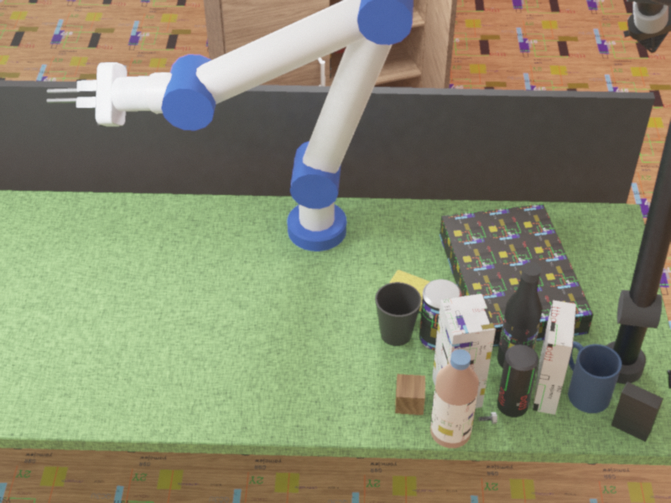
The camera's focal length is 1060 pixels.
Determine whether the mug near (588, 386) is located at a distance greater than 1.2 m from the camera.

Yes

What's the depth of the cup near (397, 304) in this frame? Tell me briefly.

Roughly 1.88 m.

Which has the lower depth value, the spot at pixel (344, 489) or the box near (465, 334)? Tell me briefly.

Looks like the box near (465, 334).

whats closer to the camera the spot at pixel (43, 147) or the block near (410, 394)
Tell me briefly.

Looks like the block near (410, 394).

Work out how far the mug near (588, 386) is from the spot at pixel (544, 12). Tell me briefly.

Looks like 2.55 m.

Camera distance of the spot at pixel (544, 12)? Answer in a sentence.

It's about 3.98 m away.

